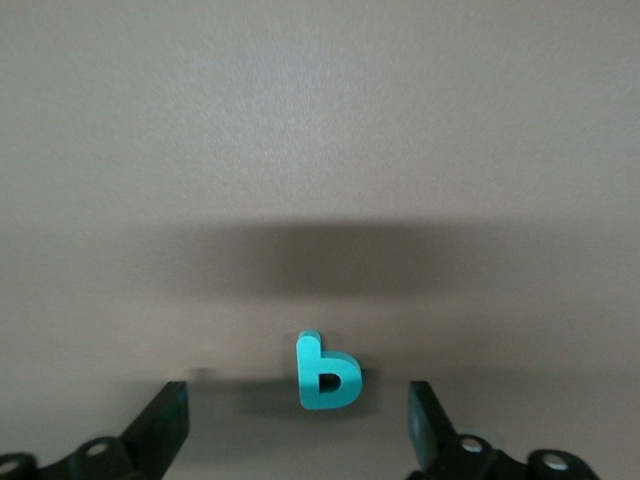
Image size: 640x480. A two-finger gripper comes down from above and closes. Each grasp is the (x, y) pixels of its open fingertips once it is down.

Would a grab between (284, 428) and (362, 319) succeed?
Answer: Yes

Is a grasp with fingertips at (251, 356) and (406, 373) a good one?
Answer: Yes

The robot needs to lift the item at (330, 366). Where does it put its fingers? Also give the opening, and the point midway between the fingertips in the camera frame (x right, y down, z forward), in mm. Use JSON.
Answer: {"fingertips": [[272, 367], [386, 365]], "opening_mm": 47, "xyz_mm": [3, 50, 158]}

